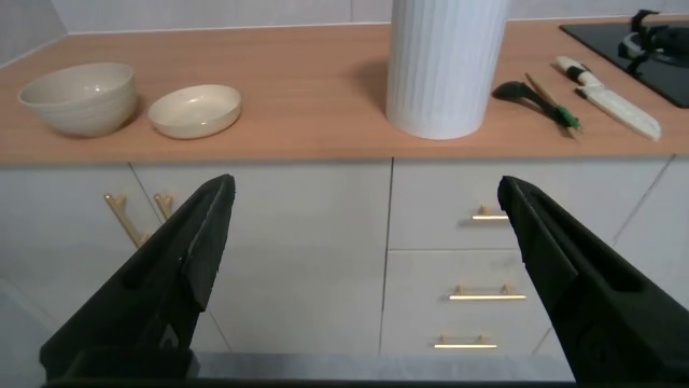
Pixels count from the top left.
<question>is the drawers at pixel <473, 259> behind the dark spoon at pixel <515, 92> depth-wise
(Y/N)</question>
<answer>Y</answer>
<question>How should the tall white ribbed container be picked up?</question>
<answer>Grip it gently around its sides and keep it upright as you lift, in case there is something inside.</answer>
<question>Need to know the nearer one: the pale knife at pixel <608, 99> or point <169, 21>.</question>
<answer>the pale knife at pixel <608, 99></answer>
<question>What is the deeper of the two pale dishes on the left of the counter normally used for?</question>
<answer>Holding or serving food</answer>
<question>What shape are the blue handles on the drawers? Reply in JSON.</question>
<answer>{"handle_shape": "straight bars", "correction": "The drawer handles are gold-coloured, not blue."}</answer>
